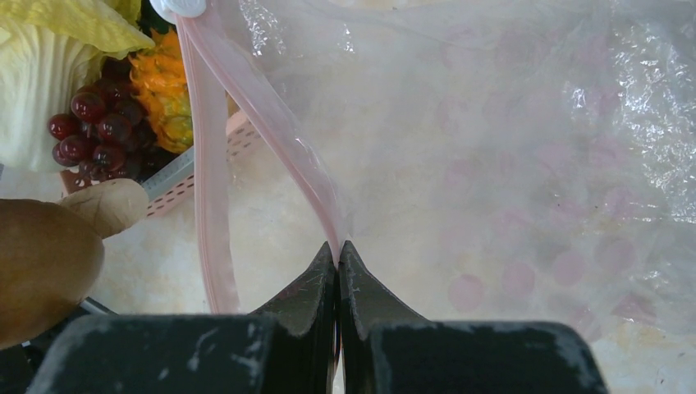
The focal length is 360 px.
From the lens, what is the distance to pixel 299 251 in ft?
1.109

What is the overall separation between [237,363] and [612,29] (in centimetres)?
34.4

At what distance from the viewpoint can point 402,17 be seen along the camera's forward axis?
31.3cm

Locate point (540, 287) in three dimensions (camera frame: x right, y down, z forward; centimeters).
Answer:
(15.0, 6.9, 27.5)

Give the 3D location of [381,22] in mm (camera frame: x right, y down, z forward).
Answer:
(30, -159, 318)

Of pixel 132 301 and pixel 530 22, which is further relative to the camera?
pixel 132 301

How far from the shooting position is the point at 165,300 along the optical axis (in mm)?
385

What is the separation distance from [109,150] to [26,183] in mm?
322

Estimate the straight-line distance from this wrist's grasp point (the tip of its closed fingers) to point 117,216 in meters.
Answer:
0.118

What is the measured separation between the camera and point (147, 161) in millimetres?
287

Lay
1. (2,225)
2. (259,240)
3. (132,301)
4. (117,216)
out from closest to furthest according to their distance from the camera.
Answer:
(2,225)
(117,216)
(259,240)
(132,301)

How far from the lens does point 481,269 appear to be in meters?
0.289

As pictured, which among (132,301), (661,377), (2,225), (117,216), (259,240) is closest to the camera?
(2,225)

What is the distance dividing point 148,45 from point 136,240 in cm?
23.0

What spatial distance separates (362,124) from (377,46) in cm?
7.1

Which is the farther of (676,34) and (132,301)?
(132,301)

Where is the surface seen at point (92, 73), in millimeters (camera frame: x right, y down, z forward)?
(-204, -100, 279)

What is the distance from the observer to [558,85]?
0.901 ft

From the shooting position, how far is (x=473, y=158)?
0.292 metres

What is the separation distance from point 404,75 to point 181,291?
0.316 meters

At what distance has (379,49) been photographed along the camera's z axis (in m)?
0.318

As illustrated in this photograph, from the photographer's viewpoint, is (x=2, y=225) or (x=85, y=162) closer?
(x=2, y=225)

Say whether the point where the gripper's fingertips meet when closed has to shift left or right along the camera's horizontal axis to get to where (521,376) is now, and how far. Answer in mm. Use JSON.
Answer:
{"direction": "right", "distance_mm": 19}

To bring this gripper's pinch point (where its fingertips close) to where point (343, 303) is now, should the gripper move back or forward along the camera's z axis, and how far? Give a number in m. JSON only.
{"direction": "back", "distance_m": 0.060}

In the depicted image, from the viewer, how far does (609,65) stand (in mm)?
264

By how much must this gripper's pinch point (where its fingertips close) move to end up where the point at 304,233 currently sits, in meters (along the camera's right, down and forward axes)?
(-0.037, 0.012, 0.188)

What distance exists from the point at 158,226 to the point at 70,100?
16.4cm
